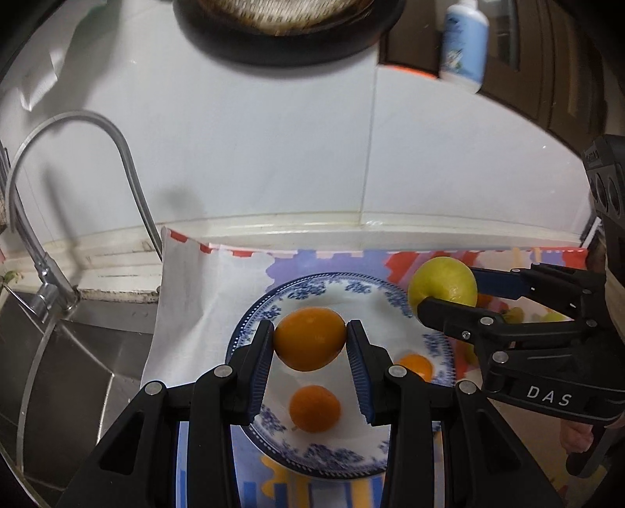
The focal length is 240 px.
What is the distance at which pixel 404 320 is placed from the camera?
0.796 ft

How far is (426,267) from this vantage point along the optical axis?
0.450 ft

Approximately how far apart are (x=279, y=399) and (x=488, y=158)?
0.389 m

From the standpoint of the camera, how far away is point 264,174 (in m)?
0.261

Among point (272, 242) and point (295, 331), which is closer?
point (295, 331)

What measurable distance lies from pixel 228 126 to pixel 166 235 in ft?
0.431

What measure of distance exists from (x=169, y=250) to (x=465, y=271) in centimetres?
24.6

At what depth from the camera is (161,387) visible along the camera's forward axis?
6.4 centimetres

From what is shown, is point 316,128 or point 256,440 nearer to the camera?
point 256,440

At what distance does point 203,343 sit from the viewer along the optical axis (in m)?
0.236

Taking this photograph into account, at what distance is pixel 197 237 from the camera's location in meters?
0.296

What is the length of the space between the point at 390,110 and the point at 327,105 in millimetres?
70

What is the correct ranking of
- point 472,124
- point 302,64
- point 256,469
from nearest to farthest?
point 256,469 → point 302,64 → point 472,124

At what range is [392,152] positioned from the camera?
0.247m

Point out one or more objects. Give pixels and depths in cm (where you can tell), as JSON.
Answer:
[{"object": "blue-and-white plate", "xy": [312, 288], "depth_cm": 27.3}, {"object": "yellow-green fruit", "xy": [442, 285], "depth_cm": 12.4}, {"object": "tap", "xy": [79, 116]}, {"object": "sink", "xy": [58, 368]}]

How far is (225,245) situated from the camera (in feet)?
0.956

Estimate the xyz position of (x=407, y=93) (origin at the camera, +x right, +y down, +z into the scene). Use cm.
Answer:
(10.6, -18.7, 19.6)

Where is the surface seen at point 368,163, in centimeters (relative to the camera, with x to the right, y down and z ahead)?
(6.9, -11.9, 25.7)
